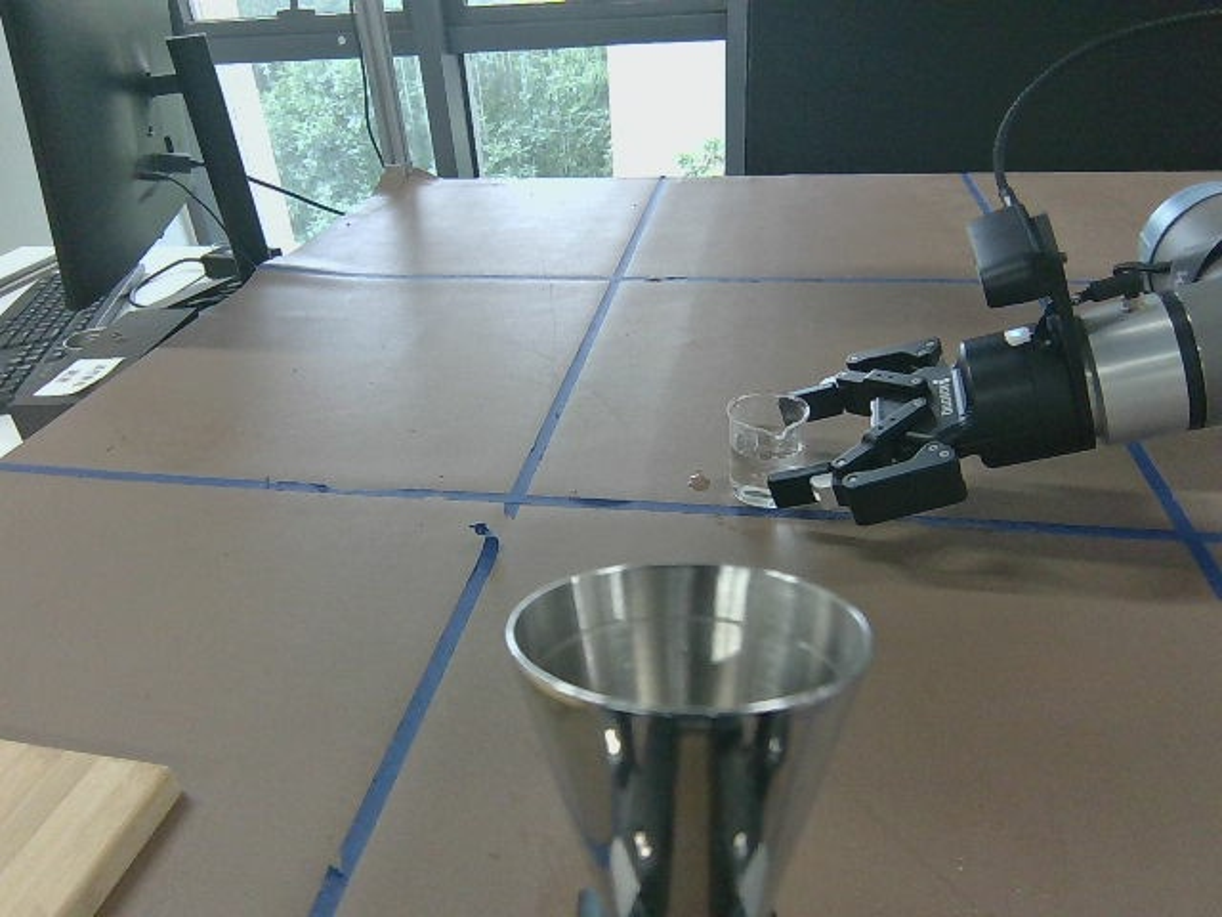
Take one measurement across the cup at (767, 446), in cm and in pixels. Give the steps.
Actual size ~ 7.2 cm
Edges: (767, 394), (767, 507)
Size in pixels = 507 - 394 = 113 px
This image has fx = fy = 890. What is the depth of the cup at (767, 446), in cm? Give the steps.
Depth = focal length * actual size / size in pixels = 890 * 7.2 / 113 = 56.7 cm
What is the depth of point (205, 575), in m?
0.524
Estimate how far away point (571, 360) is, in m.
0.752
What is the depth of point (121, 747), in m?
0.415
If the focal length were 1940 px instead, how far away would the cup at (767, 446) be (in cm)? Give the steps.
Depth = focal length * actual size / size in pixels = 1940 * 7.2 / 113 = 123.6 cm
